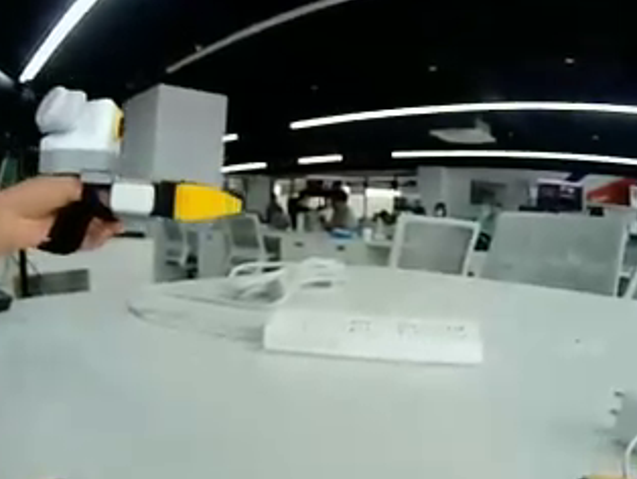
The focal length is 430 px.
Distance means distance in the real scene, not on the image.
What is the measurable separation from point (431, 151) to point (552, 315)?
4.905m

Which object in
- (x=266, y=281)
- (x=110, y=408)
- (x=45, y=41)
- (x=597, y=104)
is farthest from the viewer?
(x=597, y=104)

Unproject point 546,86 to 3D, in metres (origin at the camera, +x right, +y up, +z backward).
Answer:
(2.426, 1.747, -3.984)

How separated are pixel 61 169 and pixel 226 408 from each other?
24.1cm

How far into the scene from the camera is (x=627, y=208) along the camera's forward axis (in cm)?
426.5

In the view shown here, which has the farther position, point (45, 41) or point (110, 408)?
point (45, 41)

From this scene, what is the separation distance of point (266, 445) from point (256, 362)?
0.469 ft

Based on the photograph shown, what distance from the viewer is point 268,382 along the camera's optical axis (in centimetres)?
31.5

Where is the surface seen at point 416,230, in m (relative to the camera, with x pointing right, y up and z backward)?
(0.458, 0.049, -1.972)

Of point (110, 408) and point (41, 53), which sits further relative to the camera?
point (41, 53)

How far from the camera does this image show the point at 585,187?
14.932 ft

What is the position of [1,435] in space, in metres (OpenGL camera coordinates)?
(-0.195, -0.109, -0.187)

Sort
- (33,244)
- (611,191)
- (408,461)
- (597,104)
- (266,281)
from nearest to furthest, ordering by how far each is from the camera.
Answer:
(408,461)
(33,244)
(266,281)
(597,104)
(611,191)

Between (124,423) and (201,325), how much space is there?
0.828 ft

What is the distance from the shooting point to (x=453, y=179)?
5.342m

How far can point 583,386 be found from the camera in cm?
30.5

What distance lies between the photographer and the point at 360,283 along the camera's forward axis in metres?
0.857

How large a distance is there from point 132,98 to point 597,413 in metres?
6.041

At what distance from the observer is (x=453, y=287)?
0.860 meters

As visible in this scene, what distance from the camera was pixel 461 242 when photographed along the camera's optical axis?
79.73 inches

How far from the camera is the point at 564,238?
3.602 feet

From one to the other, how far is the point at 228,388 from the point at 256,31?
13.007ft

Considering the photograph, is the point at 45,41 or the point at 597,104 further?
the point at 597,104
